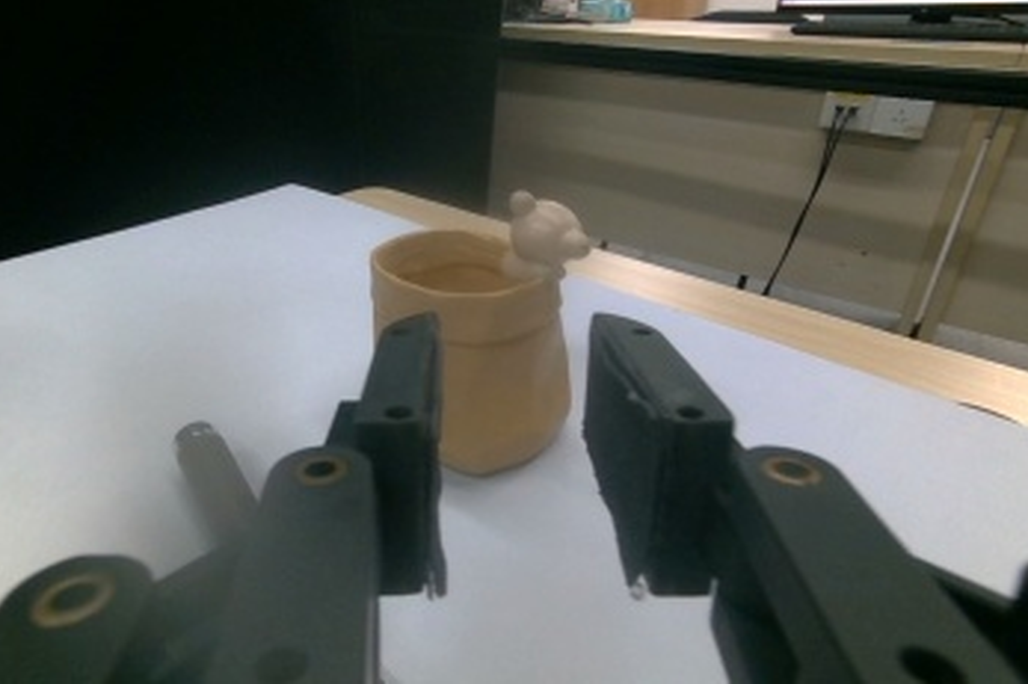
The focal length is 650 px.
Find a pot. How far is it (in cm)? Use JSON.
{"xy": [475, 353], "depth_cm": 23.3}
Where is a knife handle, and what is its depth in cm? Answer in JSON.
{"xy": [220, 487], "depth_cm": 22.7}
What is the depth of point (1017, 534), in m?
0.227
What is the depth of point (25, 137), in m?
0.789
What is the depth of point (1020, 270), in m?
1.135
